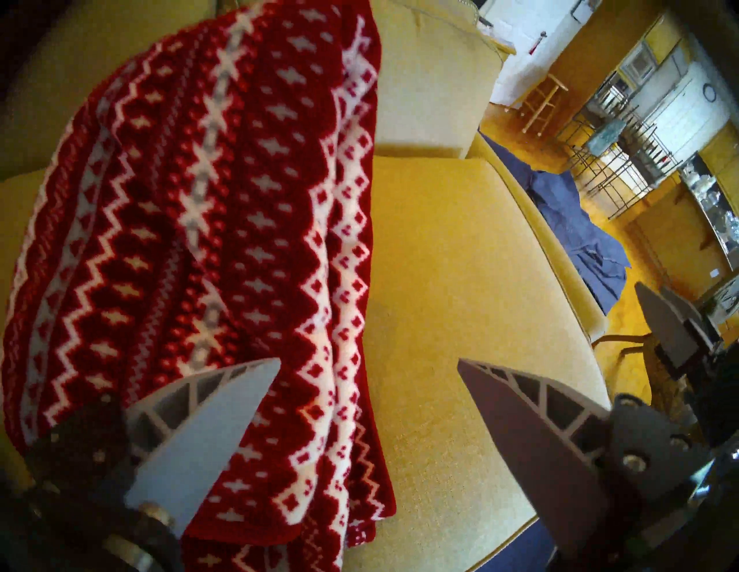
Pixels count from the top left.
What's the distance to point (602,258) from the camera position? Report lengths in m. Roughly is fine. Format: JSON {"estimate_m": 2.07}
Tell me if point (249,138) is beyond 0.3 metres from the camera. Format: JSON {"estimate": false}
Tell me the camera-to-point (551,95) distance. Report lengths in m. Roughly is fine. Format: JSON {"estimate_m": 2.39}
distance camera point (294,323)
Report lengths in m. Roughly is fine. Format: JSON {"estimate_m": 0.15}
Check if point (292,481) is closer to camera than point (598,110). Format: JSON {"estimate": true}
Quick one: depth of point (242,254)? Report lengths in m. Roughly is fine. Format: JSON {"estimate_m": 0.14}
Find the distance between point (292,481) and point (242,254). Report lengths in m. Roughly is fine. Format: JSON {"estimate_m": 0.12}
